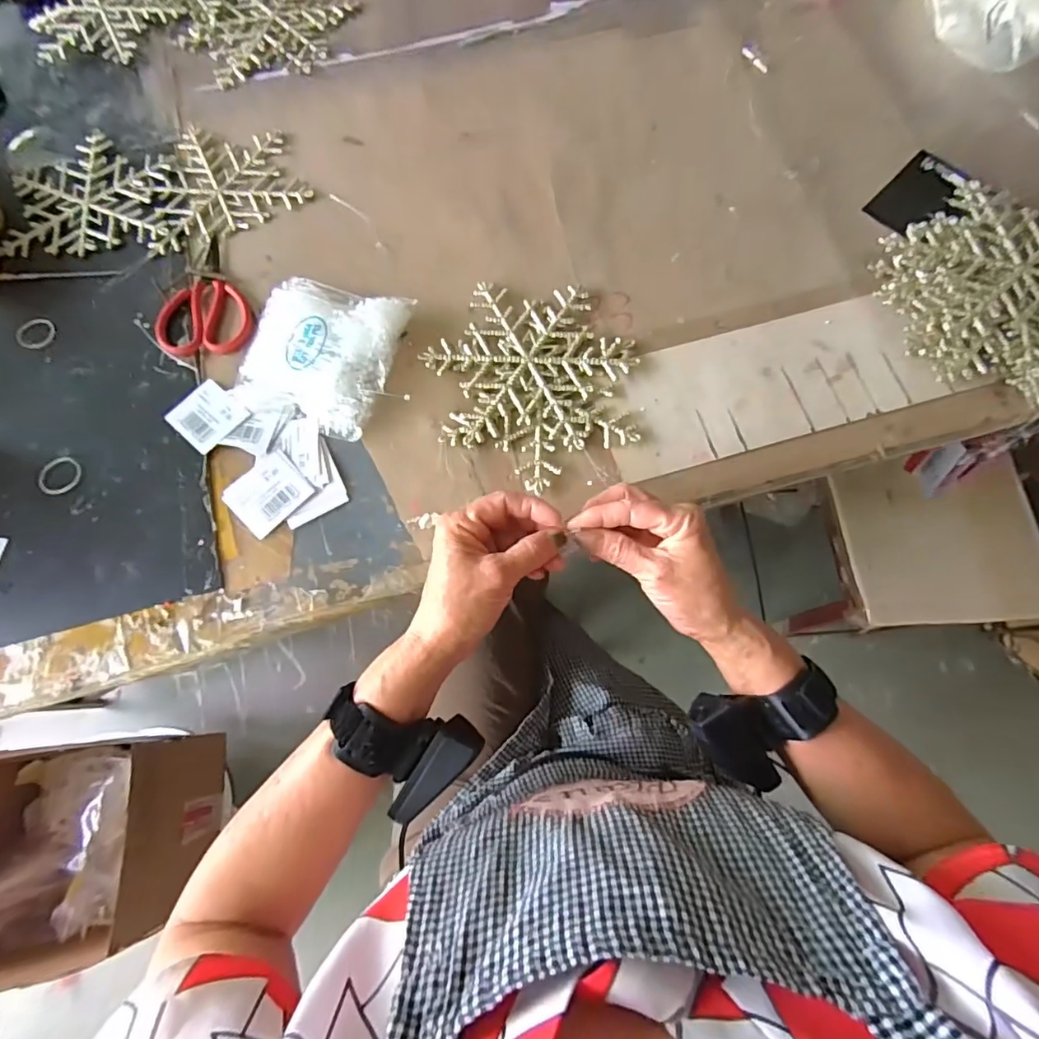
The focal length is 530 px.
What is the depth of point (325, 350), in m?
0.451
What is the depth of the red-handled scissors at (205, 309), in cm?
49.9
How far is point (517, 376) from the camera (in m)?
0.463
